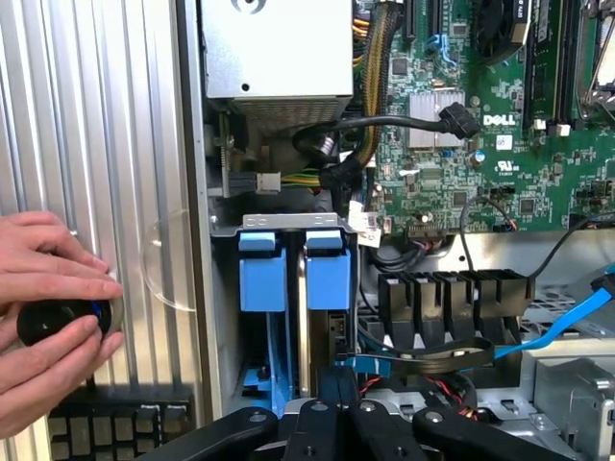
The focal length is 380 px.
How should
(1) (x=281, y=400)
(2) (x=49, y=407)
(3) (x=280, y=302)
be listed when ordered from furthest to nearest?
(2) (x=49, y=407) → (1) (x=281, y=400) → (3) (x=280, y=302)

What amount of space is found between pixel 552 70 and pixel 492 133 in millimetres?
58

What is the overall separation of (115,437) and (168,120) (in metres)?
0.28

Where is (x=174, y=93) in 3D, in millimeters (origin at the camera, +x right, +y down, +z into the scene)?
(-114, -121, 323)

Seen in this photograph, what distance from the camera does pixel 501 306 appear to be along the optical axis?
0.828 feet

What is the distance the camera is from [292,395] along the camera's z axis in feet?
0.71

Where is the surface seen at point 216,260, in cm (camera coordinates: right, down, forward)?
(-4.2, 1.2, 17.6)

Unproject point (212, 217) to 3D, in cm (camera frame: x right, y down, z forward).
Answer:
(-4.3, -0.8, 17.3)

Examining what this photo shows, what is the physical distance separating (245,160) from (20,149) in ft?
0.81

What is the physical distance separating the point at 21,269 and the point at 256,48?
0.779ft

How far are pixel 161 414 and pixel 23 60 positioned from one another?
32.8cm

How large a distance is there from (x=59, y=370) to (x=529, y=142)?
15.98 inches

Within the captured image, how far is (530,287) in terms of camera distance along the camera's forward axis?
9.91 inches

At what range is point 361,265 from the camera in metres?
0.33

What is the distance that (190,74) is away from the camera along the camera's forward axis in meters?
0.15

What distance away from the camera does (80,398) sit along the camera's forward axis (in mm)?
346

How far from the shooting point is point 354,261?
0.18 m

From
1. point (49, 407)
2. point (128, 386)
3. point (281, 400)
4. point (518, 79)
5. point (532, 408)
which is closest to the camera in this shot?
point (281, 400)

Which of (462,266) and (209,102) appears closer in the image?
(209,102)

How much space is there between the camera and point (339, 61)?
0.16 m

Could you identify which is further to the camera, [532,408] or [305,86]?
[532,408]

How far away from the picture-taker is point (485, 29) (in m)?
0.27

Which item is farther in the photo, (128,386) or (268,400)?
(128,386)
